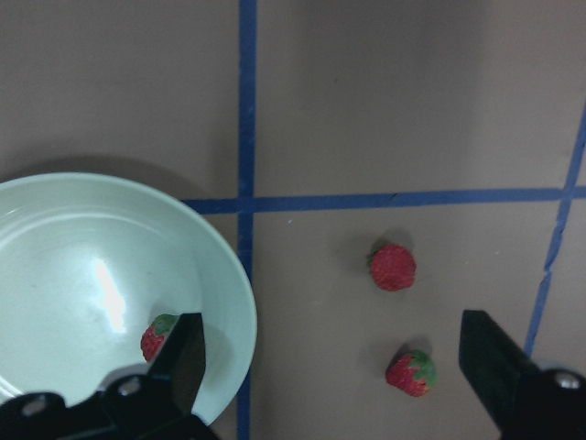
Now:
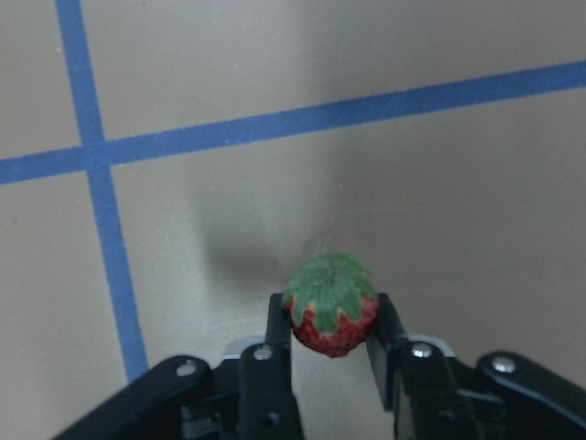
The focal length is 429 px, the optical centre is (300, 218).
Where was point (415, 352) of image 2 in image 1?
on the gripper
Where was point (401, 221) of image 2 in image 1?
out of view
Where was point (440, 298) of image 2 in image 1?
out of view
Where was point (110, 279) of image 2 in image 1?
out of view
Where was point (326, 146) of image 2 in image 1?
out of view
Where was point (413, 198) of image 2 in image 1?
out of view
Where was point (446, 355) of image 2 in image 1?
on the gripper
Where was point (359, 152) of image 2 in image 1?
out of view
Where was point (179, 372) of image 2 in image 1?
on the gripper
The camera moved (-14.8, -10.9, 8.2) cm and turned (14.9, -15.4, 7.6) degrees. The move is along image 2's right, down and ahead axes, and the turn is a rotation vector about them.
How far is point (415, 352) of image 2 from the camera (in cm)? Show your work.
Match in image 1: it moves with the camera, so can't triangulate
Estimated depth ≈ 11.2 cm
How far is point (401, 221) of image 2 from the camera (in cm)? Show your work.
Match in image 1: out of view, so can't triangulate
Estimated depth ≈ 17.3 cm
